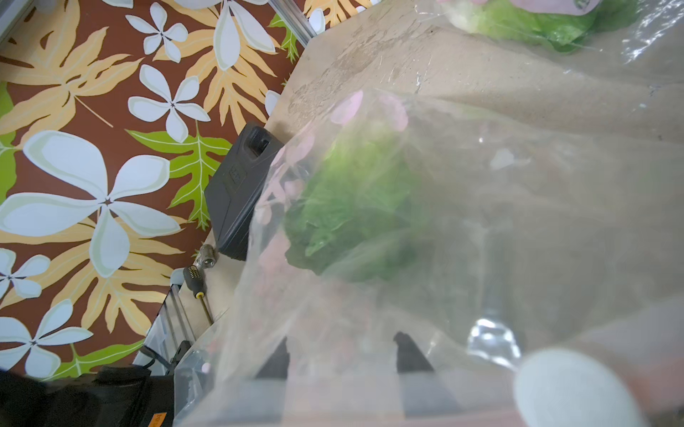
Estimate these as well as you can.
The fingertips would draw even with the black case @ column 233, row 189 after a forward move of 13 in.
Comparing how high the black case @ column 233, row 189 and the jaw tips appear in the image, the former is higher.
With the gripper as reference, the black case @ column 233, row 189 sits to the left.
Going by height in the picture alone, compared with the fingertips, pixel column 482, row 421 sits lower.
